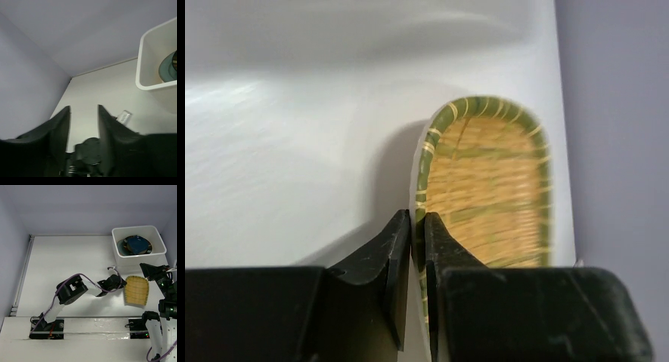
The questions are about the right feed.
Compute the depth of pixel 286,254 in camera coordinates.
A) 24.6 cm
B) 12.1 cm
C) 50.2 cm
B
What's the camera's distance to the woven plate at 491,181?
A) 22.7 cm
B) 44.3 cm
A
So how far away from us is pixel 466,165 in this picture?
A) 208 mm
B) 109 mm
A
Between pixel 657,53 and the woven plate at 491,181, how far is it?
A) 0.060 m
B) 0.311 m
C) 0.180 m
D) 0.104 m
B
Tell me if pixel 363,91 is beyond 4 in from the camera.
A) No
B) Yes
B
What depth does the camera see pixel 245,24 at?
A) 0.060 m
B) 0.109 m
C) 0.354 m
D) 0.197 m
B
